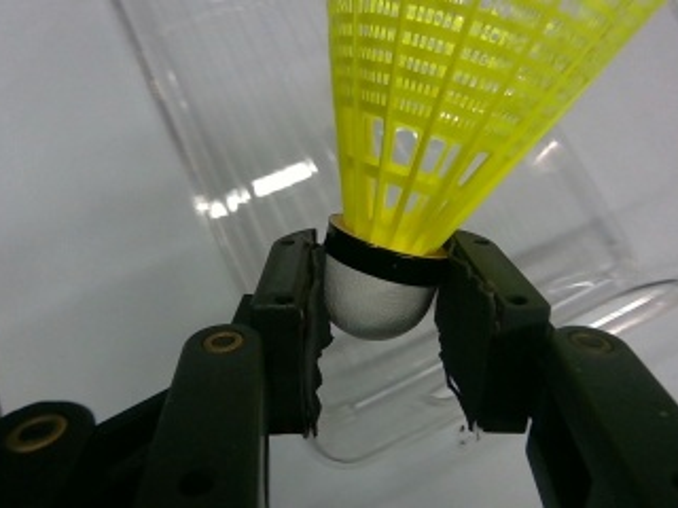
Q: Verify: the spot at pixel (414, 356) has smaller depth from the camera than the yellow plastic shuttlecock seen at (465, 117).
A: no
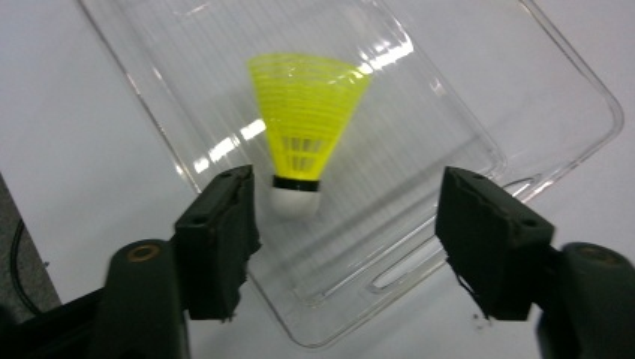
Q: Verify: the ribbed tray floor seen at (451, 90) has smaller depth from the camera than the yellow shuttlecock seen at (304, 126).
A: no
